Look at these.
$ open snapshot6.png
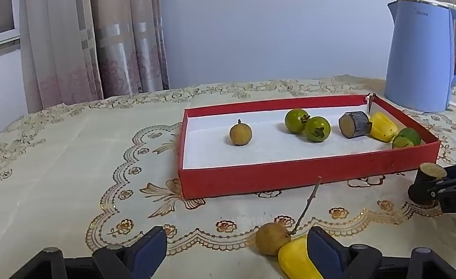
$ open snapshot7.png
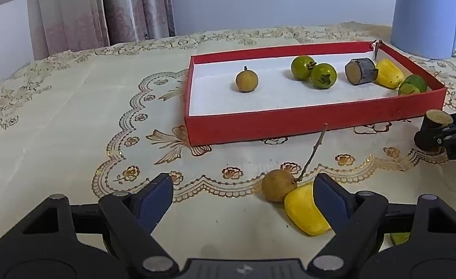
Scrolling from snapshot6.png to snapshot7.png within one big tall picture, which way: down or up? Down
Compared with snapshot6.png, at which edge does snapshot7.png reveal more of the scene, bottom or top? Bottom
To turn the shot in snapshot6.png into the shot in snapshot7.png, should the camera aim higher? No
